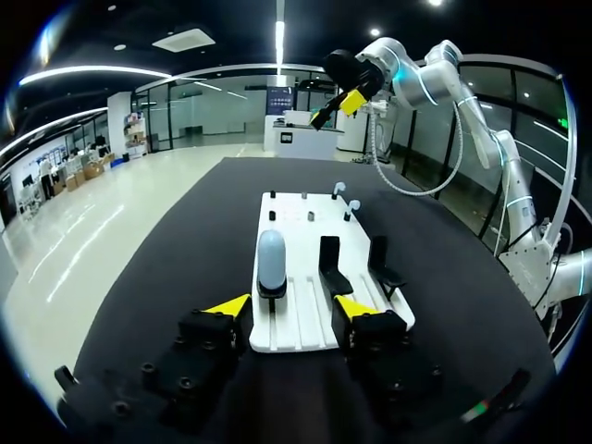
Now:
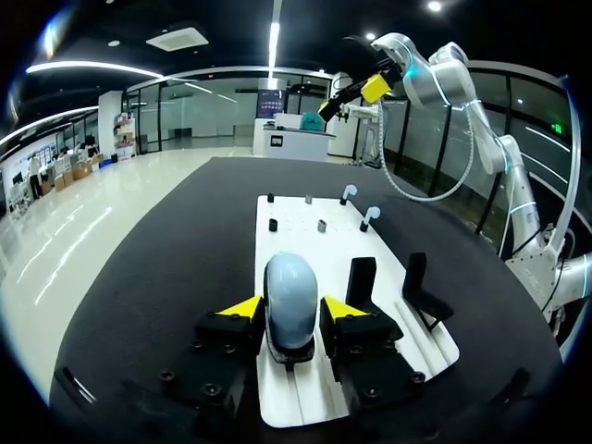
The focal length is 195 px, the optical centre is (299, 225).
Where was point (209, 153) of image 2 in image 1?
[221, 150]
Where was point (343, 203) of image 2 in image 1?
[334, 198]
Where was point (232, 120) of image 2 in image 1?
[243, 117]
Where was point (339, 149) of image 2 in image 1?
[348, 144]
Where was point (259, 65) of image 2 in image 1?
[267, 62]
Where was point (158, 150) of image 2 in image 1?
[170, 148]
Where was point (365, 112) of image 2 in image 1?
[374, 107]
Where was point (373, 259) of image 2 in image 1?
[337, 238]
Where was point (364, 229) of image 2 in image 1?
[347, 219]
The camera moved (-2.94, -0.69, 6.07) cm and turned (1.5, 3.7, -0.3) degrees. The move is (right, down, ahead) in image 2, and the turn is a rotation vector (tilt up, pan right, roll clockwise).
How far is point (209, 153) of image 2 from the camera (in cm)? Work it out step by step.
In image 1: (221, 150)
Lens distortion: too large to triangulate
Depth ≈ 371.6 cm
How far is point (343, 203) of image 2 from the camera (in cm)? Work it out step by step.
In image 1: (334, 198)
Lens distortion: small
Without the rotation = (334, 198) rotated by (-1.5, -3.7, 0.3) degrees = (321, 204)
Disparity in x = 321 - 343 = -22 px
Pixels from centre = 321 - 299 = 22 px
Depth = (focal length × move right - pixels from centre × move ahead) / disparity = (195 × (-2.94) - 22 × 6.07) / (-22) = (-573.3 - 133.54) / (-22) = -706.84 / (-22) = 32.1 cm
